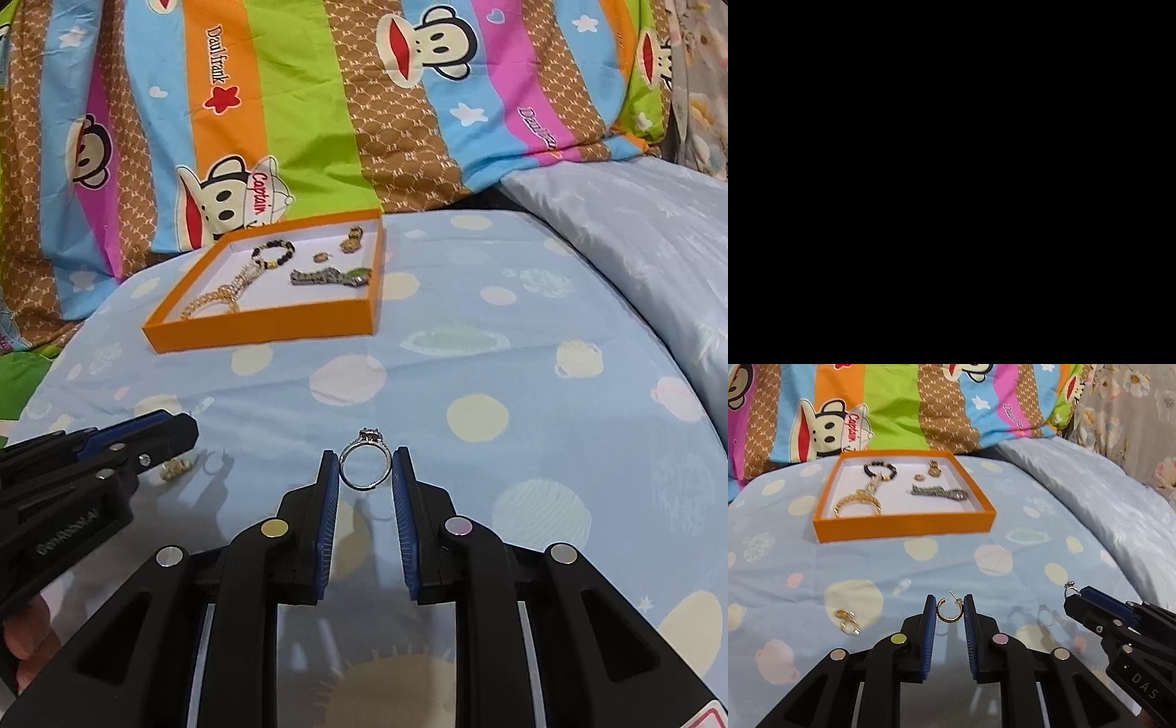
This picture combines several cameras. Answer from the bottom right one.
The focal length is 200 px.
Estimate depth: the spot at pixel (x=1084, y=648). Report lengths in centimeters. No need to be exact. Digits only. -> 16
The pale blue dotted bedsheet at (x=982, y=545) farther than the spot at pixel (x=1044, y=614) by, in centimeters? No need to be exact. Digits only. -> 5
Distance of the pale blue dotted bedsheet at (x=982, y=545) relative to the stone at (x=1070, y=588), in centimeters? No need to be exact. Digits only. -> 11
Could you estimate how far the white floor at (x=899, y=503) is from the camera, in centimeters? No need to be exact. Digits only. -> 26
